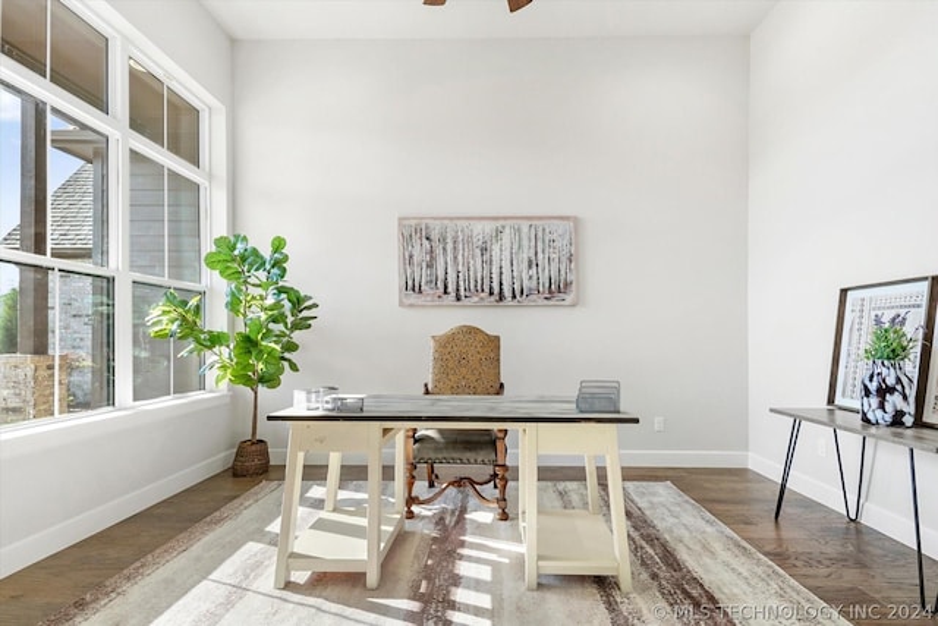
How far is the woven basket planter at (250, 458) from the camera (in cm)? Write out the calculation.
Opposite edges: (230, 466), (269, 466)
True size ≈ 28.1 cm
Apparent size = 269 - 230 = 39 px
Focal length ≈ 600 px
Depth = focal length × true size / apparent size = 600 × 28.1 / 39 = 432.3 cm
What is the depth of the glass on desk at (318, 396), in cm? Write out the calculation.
Opposite edges: (292, 397), (337, 393)
True size ≈ 19.9 cm
Apparent size = √((337 - 292)² + (397 - 393)²) = 45 px
Depth = focal length × true size / apparent size = 600 × 19.9 / 45 = 265.3 cm
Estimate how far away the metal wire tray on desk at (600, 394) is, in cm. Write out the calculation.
Opposite edges: (576, 397), (620, 397)
True size ≈ 18.4 cm
Apparent size = 620 - 576 = 44 px
Depth = focal length × true size / apparent size = 600 × 18.4 / 44 = 250.9 cm
